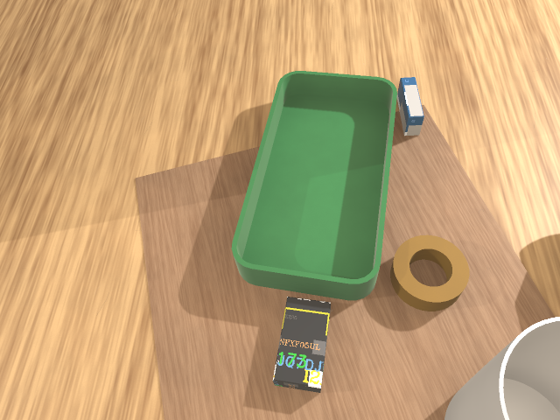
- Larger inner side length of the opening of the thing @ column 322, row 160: 212 millimeters
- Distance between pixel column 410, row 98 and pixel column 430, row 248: 157 millimeters
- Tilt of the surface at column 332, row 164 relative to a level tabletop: 0°
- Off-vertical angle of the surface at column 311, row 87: 0°
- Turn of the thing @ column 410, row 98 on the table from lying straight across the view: 90°
